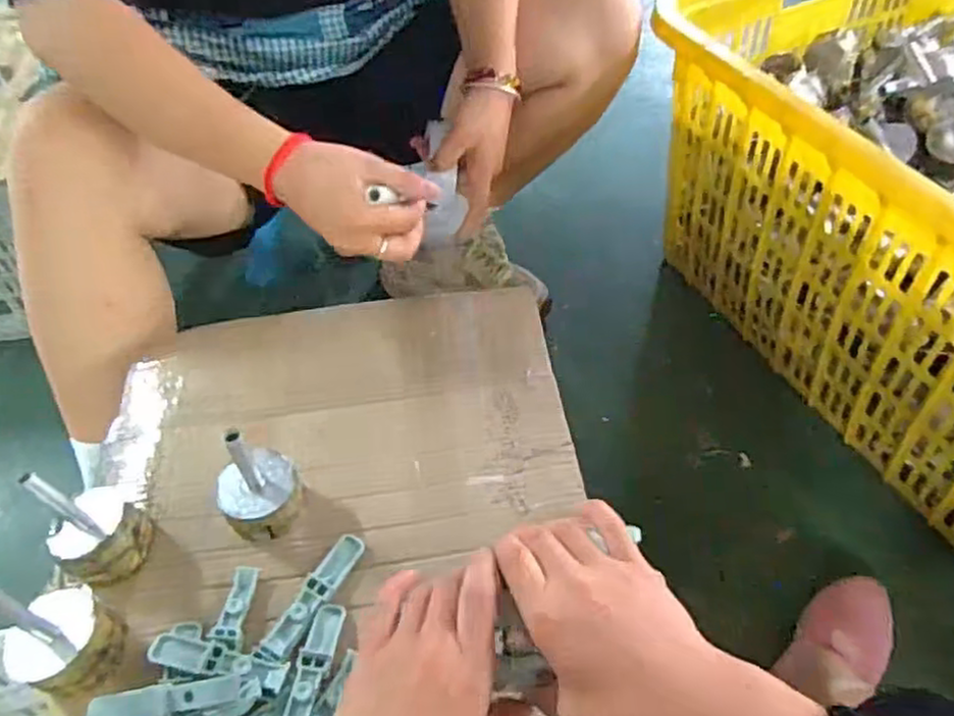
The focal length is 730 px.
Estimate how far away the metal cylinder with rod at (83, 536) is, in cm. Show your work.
Edges: (19, 479), (146, 560)
True size ≈ 11.0 cm
Size in the image = sqrt((146 - 19)^2 + (560 - 479)^2) = 151 px
Distance = focal length * true size / size in the image = 730 * 11.0 / 151 = 53.2 cm
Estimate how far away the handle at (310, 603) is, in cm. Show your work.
Edges: (357, 536), (267, 660)
True size ≈ 11.3 cm
Size in the image = sqrt((357 - 267)^2 + (660 - 536)^2) = 153 px
Distance = focal length * true size / size in the image = 730 * 11.3 / 153 = 53.9 cm
